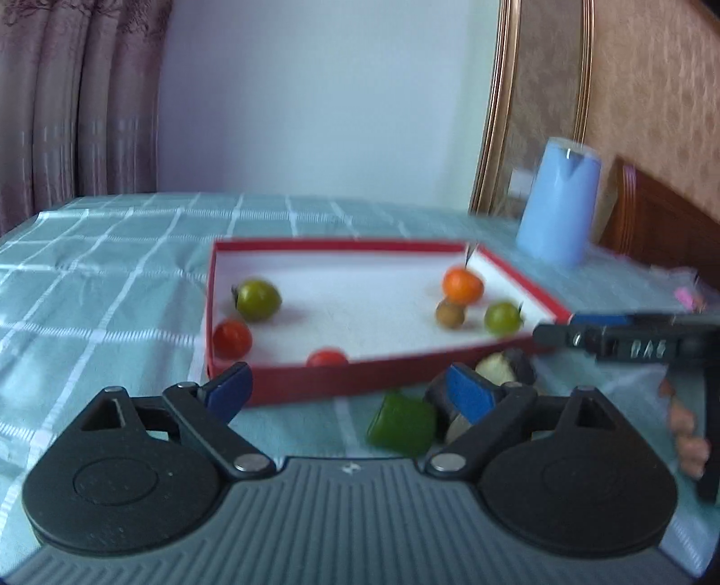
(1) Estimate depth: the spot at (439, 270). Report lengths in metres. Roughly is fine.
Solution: around 0.40 m
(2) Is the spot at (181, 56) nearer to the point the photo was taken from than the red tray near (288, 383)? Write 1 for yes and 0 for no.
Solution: 0
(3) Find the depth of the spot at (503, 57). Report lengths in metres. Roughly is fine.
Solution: around 0.84 m
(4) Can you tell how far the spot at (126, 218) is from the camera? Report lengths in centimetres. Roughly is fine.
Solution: around 43 cm
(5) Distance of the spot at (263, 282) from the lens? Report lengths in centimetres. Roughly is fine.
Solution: around 25 cm
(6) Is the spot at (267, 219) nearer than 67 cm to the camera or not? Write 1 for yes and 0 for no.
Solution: 1
